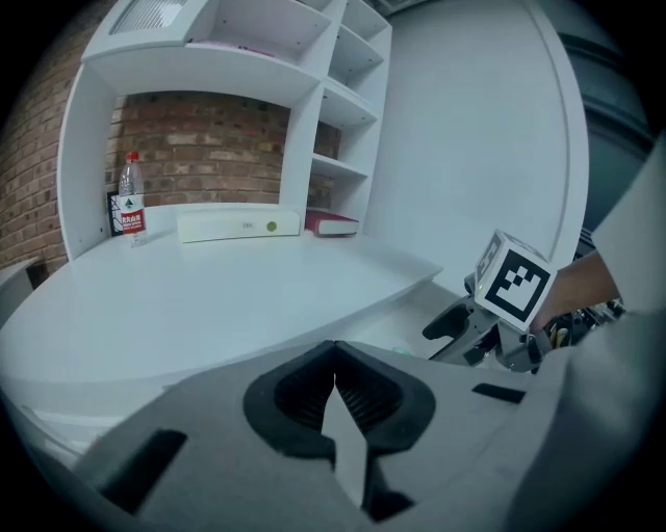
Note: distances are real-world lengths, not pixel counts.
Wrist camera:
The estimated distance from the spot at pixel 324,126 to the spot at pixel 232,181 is 0.54 m.
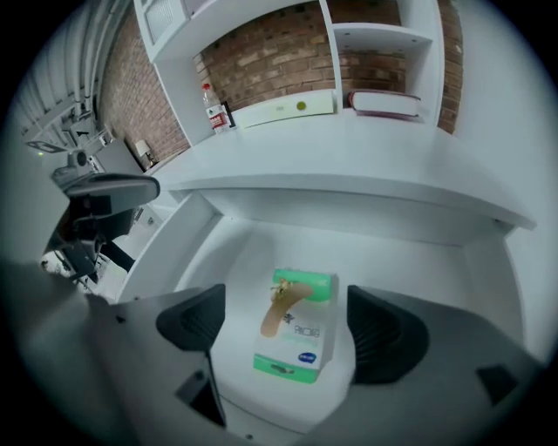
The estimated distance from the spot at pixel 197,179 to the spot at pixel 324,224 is 0.20 m.
